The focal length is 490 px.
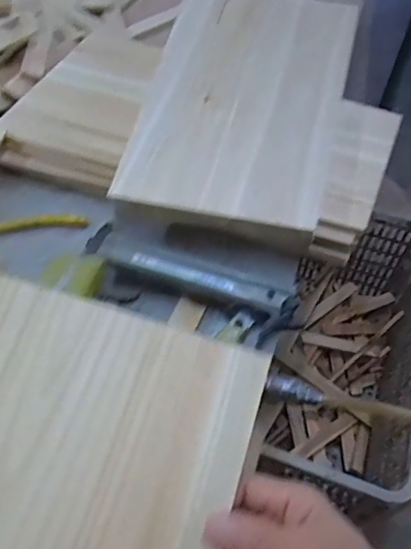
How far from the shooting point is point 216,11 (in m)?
0.675

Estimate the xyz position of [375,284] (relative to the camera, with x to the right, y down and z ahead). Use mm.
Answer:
(429, 27, 1236)

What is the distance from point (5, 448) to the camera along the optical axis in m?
0.275

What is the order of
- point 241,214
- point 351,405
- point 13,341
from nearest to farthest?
1. point 13,341
2. point 241,214
3. point 351,405

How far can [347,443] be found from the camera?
1.021 metres

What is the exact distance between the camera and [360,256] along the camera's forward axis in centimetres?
118.9

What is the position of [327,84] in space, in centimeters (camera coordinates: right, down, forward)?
(14.1, -21.9, 57.3)

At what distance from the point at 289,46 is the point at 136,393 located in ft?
1.628

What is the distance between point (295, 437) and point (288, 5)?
30.18 inches

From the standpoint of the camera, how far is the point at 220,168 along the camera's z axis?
1.612 feet

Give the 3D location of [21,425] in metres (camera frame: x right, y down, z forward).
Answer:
(-0.107, 0.088, 0.281)

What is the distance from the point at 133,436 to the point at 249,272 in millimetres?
261

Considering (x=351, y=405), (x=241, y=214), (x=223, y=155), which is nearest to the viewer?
(x=241, y=214)

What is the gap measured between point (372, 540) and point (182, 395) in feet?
2.871

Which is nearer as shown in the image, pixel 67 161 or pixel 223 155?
pixel 223 155

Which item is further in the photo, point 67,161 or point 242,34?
point 242,34

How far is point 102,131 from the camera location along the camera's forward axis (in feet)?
1.885

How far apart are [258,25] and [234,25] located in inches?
1.20

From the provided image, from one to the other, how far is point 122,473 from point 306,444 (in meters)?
0.774

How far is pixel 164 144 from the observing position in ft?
1.660

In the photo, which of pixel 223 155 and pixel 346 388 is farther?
pixel 346 388

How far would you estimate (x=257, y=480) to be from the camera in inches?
11.44

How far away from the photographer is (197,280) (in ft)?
1.496
